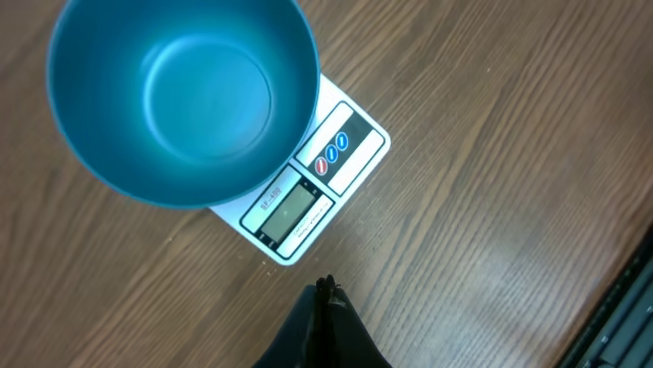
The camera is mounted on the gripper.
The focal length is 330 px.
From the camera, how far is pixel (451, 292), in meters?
Approximately 0.319 m
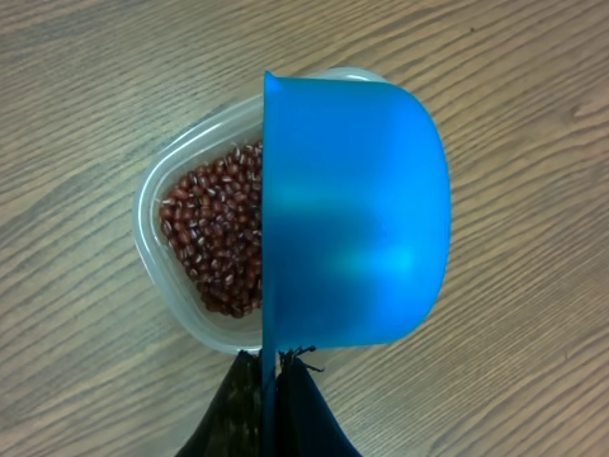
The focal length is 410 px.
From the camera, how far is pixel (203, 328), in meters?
Approximately 0.198 m
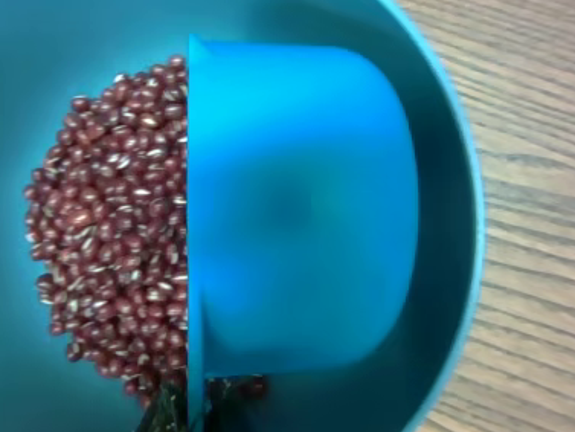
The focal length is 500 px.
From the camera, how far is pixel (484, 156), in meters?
Approximately 0.226 m
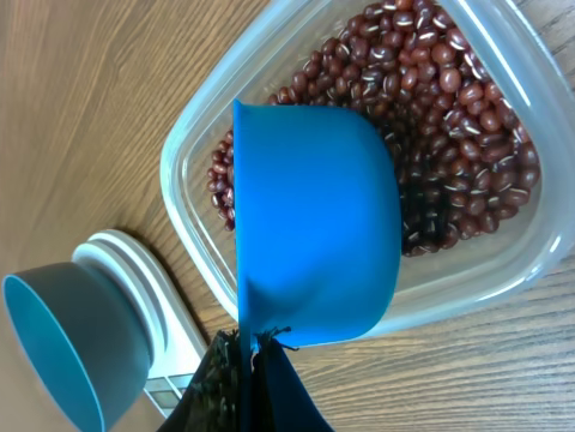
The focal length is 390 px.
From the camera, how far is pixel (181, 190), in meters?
Approximately 0.192 m
